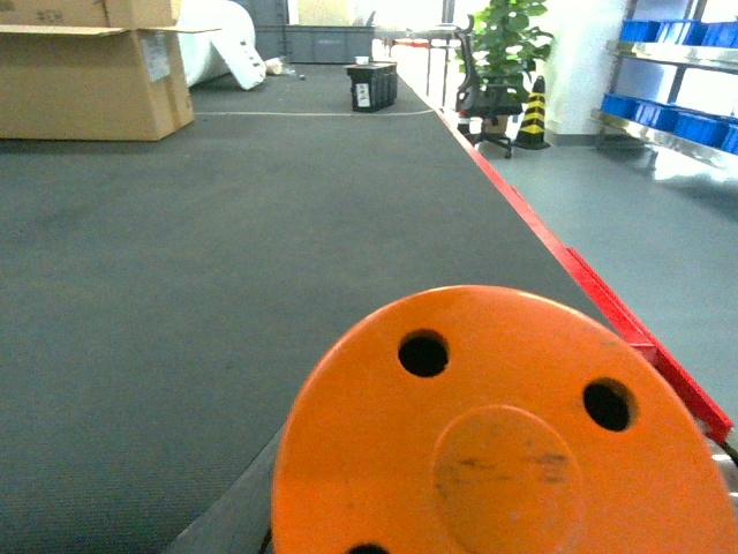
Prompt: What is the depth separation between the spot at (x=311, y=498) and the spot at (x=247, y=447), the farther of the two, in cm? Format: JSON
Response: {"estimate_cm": 29.1}

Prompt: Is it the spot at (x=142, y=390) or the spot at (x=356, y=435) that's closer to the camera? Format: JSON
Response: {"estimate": "spot at (x=356, y=435)"}

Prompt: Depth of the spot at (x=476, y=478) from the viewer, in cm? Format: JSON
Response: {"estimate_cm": 6.8}

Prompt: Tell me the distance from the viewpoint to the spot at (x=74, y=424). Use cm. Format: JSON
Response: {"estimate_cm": 37.3}

